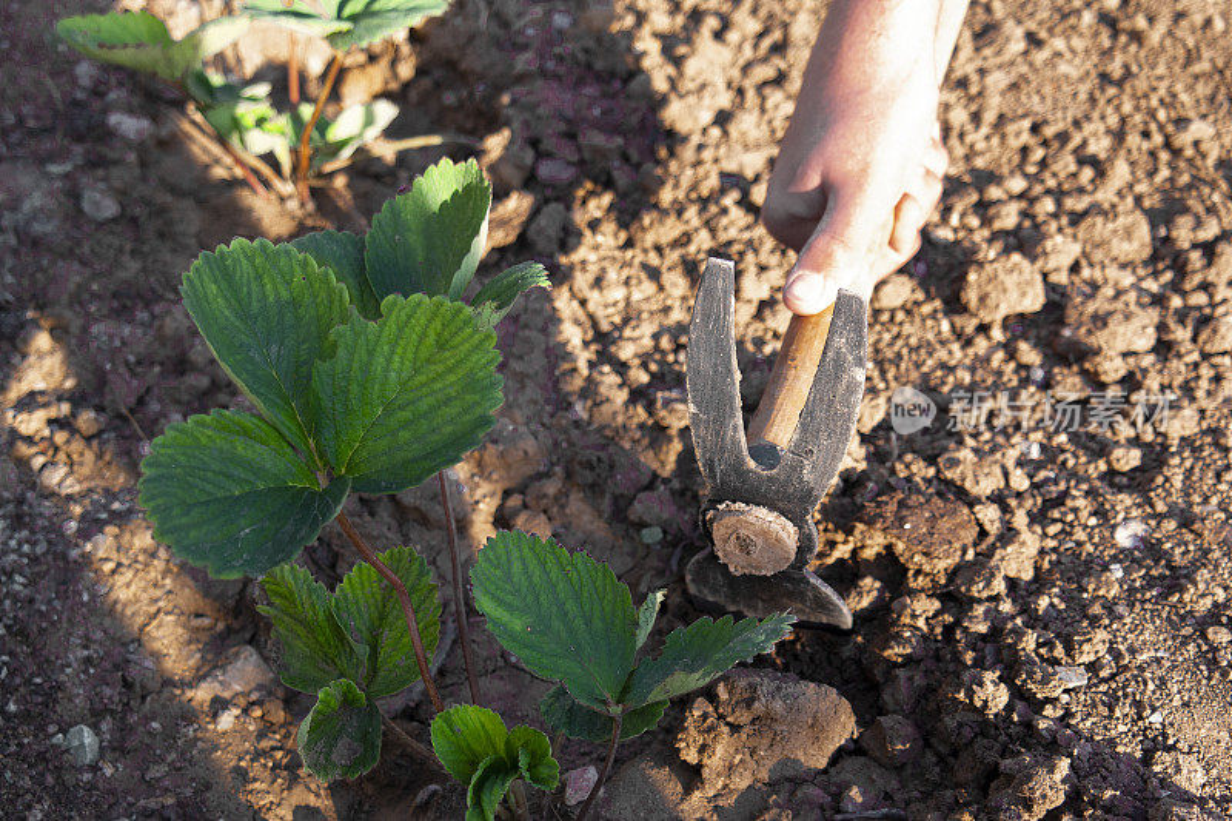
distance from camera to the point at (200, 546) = 47 centimeters.
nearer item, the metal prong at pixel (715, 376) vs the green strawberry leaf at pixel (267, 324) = The green strawberry leaf.
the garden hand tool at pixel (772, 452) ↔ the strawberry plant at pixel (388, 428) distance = 23 centimeters.
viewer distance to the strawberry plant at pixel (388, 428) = 50 centimeters.
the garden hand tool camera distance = 65 centimeters.
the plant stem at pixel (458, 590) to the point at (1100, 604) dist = 34 centimeters.
